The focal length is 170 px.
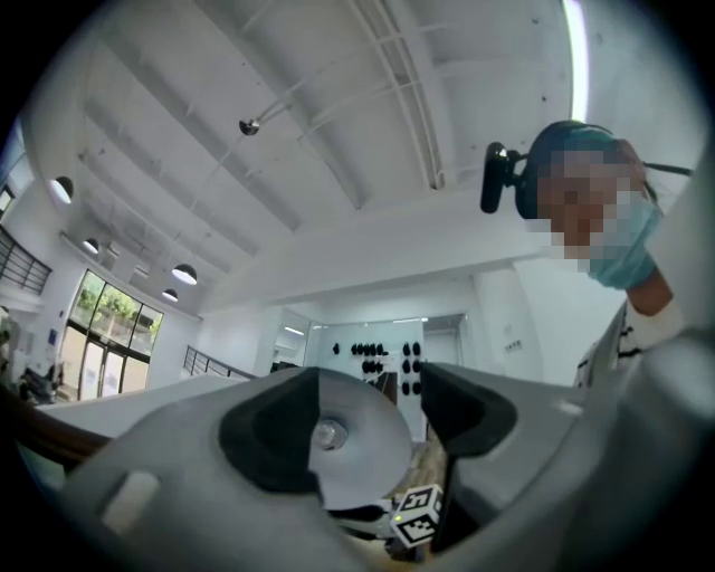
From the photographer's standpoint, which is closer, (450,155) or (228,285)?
(450,155)

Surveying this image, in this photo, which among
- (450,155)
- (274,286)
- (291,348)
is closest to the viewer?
(450,155)

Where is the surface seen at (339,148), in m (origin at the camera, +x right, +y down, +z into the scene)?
(-0.432, -2.174, 2.220)

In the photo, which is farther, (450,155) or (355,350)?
(355,350)

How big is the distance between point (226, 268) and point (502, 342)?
707.9 cm

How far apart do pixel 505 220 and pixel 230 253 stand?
6014mm

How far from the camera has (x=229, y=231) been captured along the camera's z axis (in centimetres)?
350.6

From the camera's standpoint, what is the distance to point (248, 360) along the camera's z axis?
114.58 inches

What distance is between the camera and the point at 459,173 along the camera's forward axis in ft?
7.379

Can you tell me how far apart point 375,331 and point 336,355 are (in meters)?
1.239

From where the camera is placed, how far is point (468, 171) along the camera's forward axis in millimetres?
2198

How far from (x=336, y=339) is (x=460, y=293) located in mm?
3396

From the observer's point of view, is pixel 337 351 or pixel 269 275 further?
pixel 337 351

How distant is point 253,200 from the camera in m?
2.946

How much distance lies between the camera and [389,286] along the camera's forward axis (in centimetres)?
205.2

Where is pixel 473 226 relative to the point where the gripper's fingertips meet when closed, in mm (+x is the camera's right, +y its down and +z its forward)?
(1297, -780, 1701)

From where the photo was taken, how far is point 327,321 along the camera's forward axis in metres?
4.673

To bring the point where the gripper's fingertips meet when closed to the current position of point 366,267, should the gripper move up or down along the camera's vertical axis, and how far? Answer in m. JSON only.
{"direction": "up", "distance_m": 0.287}

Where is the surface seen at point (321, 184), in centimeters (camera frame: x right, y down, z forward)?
(-83.8, -186.6, 280.6)

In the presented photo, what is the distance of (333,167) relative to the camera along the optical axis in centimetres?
240.0

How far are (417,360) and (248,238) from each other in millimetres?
5174

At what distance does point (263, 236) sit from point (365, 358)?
157.30 inches

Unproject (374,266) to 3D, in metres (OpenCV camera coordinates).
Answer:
(0.108, -0.242, 2.140)

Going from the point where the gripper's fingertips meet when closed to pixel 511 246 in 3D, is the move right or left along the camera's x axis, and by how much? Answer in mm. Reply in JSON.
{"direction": "right", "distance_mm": 1602}

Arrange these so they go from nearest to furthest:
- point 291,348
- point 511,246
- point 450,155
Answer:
point 511,246 → point 450,155 → point 291,348

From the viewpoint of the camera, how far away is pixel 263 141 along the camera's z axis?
203.5cm

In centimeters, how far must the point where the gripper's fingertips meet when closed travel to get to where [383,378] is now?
167.5
